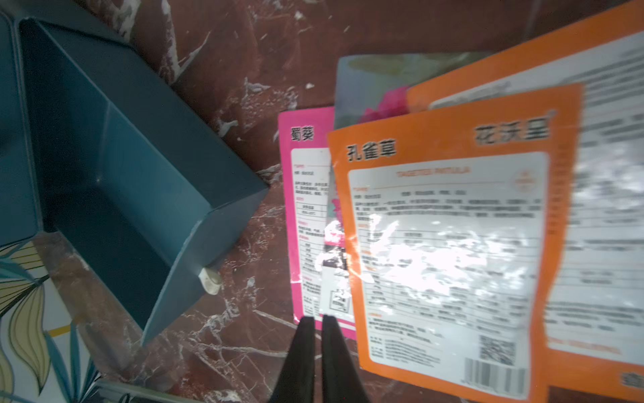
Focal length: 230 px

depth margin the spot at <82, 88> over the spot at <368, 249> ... 5.2 cm
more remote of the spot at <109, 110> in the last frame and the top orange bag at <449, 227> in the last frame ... The spot at <109, 110> in the last frame
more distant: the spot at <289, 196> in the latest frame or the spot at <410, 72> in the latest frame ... The spot at <289, 196> in the latest frame
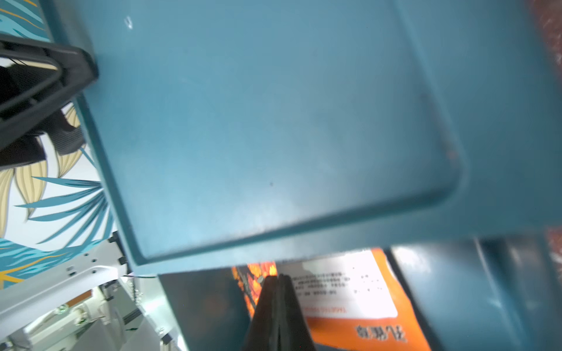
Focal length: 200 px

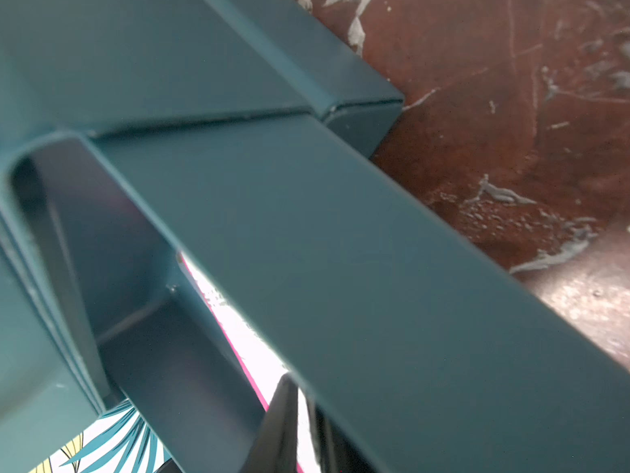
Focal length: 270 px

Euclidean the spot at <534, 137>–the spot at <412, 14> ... 7.6 cm
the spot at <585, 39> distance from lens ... 9.9 cm
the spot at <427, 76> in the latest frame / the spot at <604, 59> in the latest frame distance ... 6.1 cm
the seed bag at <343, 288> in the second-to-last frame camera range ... 12.2 cm
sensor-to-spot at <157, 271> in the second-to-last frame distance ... 10.6 cm
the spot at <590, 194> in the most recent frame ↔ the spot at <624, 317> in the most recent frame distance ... 5.2 cm
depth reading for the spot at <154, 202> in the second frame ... 10.2 cm
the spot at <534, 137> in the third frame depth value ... 11.8 cm
